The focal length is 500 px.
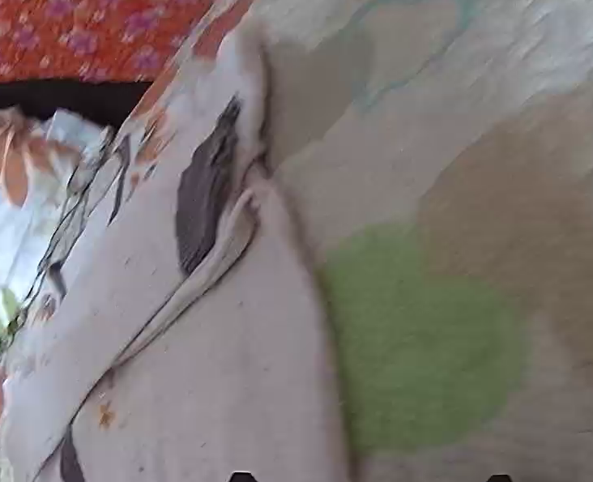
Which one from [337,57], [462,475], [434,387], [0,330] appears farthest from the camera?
[0,330]

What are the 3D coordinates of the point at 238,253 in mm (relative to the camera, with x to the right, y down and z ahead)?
(-29, 5, 246)

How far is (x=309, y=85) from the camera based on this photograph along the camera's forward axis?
0.289 m

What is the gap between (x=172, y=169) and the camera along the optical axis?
347mm

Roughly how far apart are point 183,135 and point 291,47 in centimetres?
10.1

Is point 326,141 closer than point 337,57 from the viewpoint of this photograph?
Yes

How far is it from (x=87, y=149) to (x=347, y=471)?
0.543 metres

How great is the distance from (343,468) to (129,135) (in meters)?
0.438

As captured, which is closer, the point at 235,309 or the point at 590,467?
the point at 590,467

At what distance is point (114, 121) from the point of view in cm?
60.0

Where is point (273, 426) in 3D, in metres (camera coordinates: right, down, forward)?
(-0.010, 0.071, 0.183)

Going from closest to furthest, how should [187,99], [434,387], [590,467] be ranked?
1. [590,467]
2. [434,387]
3. [187,99]

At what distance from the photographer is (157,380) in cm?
25.7

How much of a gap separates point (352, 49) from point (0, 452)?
0.620m

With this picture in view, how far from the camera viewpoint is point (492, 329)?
137 mm

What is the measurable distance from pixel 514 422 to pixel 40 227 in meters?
0.584

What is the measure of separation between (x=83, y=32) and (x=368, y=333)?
1.804 feet

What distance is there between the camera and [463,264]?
0.156 m

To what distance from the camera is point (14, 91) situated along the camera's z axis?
0.548 meters

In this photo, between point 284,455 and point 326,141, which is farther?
point 326,141

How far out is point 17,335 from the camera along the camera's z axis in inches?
23.42

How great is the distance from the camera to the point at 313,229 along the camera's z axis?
0.224m

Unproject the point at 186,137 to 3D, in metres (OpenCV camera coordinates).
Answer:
(-0.080, -0.077, 0.354)
